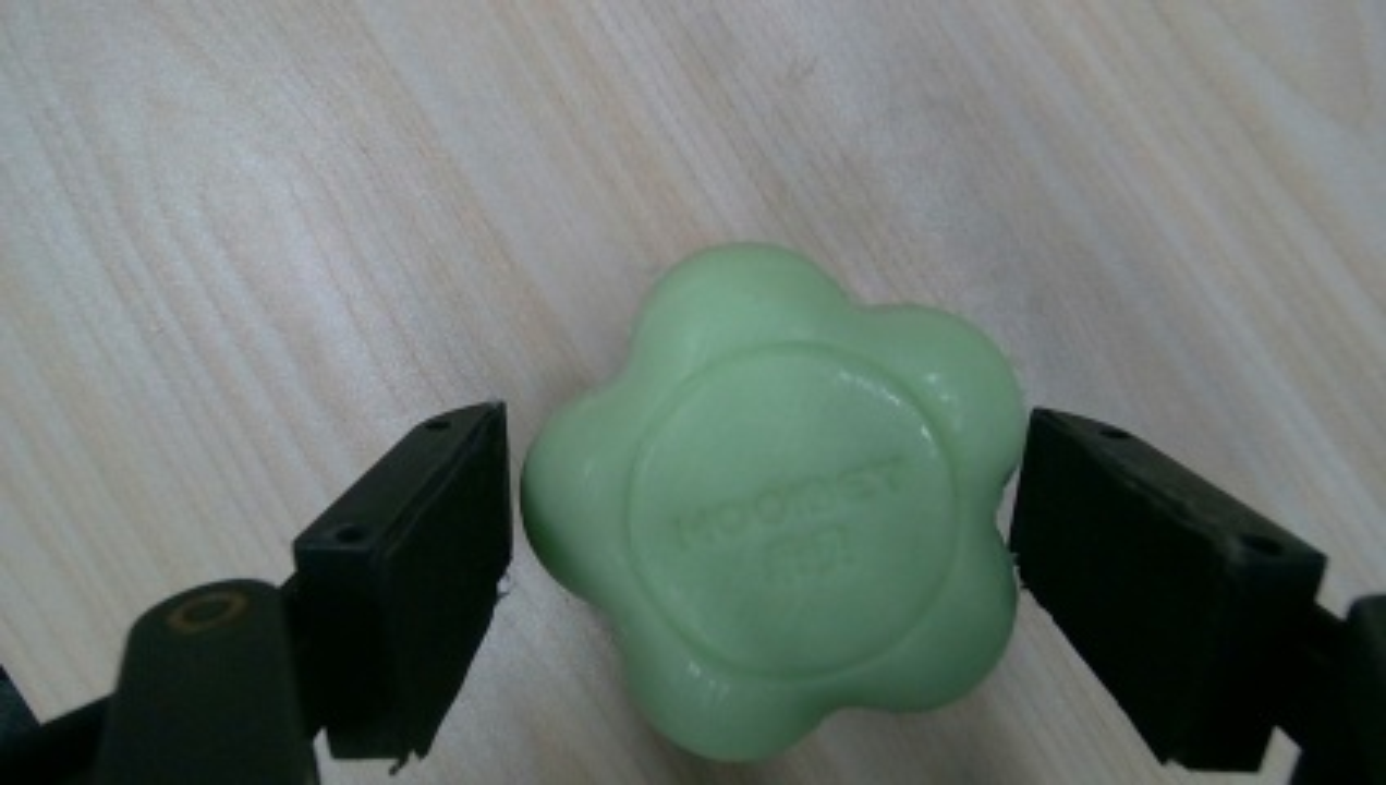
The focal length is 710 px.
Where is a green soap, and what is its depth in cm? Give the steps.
Position in the image: (763, 482)
Edges: (524, 502), (998, 502)
Apparent size = 998 - 524 = 474 px
True size ~ 5.6 cm
Depth = focal length * true size / apparent size = 710 * 5.6 / 474 = 8.4 cm
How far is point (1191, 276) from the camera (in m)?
0.117
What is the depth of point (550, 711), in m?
0.118
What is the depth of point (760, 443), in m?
0.080
